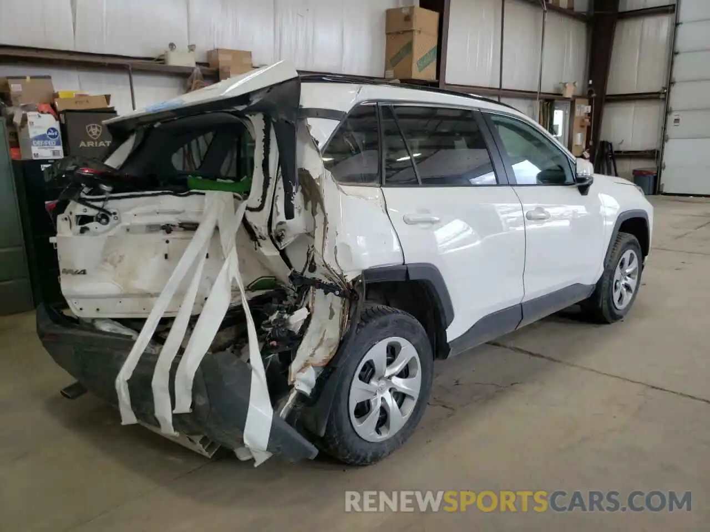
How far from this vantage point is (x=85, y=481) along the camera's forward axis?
93.7 inches

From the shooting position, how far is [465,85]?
405 inches

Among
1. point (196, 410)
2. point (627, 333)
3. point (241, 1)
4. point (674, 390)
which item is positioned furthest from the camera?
point (241, 1)

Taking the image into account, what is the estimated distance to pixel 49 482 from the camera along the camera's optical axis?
2383 millimetres

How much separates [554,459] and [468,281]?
0.90 meters

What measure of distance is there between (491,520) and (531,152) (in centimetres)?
216

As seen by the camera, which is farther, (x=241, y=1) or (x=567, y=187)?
(x=241, y=1)

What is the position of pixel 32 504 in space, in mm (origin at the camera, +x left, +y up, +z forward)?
(1321, -976, 2242)

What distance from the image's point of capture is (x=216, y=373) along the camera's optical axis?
6.46 ft

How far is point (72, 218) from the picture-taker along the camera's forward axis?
2387 millimetres

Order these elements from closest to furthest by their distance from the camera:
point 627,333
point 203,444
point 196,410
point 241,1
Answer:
1. point 196,410
2. point 203,444
3. point 627,333
4. point 241,1

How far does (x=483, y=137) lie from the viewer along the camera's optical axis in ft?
9.86

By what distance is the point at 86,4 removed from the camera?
5.23 meters

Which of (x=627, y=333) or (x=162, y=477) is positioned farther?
(x=627, y=333)

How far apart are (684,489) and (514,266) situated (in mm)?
1268

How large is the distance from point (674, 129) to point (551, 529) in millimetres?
13704

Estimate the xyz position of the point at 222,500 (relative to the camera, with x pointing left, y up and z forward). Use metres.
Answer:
(0.54, -0.96, 2.24)

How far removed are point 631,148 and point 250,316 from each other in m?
14.3

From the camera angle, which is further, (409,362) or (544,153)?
(544,153)

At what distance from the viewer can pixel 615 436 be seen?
8.79 feet

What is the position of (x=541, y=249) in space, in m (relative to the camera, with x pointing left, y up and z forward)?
(-1.08, 0.09, 3.18)

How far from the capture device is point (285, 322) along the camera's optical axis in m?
2.18

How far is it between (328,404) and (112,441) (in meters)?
1.27
